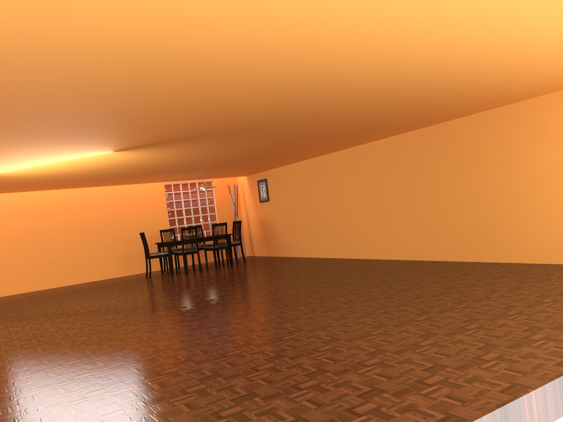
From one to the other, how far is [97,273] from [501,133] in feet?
23.7

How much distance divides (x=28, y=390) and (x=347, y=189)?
5.58 metres

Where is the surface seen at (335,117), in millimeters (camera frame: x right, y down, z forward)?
(531, -914, 4780)

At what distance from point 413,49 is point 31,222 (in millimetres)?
7804

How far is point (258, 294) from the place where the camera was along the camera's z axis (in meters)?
5.32

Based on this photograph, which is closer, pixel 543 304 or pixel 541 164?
pixel 543 304

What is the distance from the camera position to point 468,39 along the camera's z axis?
2.80 metres

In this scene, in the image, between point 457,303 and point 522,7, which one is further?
point 457,303

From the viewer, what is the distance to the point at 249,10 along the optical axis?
2050mm

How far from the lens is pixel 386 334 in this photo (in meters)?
3.10

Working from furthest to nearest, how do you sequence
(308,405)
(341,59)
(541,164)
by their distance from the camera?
(541,164), (341,59), (308,405)

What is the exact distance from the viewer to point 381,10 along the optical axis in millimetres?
2219

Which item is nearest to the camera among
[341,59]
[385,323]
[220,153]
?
[341,59]

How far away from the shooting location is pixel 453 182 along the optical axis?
19.5 ft

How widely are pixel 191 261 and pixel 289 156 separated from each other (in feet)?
12.0

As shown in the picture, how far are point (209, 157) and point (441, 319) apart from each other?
13.8ft

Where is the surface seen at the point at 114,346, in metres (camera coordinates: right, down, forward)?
(-1.26, 1.02, 3.68)

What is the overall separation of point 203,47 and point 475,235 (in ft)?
14.4

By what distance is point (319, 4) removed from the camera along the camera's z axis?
6.80 ft

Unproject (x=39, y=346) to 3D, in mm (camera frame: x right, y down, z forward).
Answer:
(-1974, 1109, 3974)

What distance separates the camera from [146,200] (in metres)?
9.68

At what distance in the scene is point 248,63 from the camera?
2.76 meters

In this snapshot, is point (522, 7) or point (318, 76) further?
point (318, 76)
